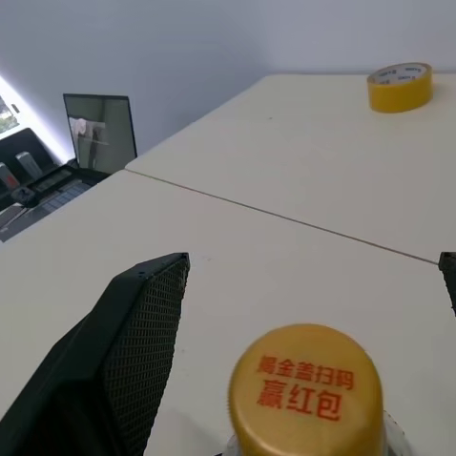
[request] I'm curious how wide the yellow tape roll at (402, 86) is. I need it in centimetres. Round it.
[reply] about 8 cm
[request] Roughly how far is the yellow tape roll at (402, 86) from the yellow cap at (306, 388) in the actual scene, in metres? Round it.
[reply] about 0.45 m
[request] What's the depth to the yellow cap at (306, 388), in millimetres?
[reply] about 76 mm
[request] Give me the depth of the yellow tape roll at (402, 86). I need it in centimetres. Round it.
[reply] about 45 cm
